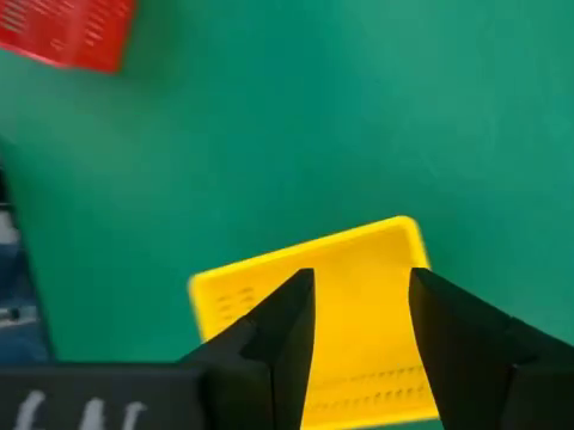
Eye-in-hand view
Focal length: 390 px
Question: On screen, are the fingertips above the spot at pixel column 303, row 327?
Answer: Yes.

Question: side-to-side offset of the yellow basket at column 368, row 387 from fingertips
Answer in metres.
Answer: Something like 0.020 m right.

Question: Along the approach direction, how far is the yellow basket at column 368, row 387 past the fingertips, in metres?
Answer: 0.105 m in the pointing direction.

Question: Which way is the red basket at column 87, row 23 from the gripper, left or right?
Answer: For the red basket at column 87, row 23, it's left.

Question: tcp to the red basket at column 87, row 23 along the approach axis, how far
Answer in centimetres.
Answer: That'd be 25.1 cm.

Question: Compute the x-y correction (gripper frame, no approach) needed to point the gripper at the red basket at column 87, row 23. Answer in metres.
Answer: You'd move 0.202 m left and 0.094 m up.

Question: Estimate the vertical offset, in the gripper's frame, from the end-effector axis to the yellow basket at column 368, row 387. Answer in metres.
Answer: You'd move 0.141 m down.

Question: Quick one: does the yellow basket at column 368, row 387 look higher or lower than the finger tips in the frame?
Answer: The yellow basket at column 368, row 387 is lower in the frame.

